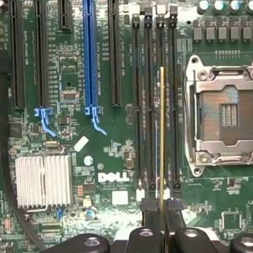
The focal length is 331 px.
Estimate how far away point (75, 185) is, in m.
0.282
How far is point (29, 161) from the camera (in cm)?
27.6
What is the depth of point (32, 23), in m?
0.277
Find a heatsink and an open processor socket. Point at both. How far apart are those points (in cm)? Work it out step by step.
Heatsink: at (43, 180), depth ≈ 27.6 cm
Open processor socket: at (226, 112), depth ≈ 28.2 cm
Difference across the image ≈ 16.5 cm
Depth difference = 28.2 − 27.6 = 0.6 cm
Distance = √(difference across the image² + depth difference²) = √(16.5² + 0.6²) = 16.5 cm
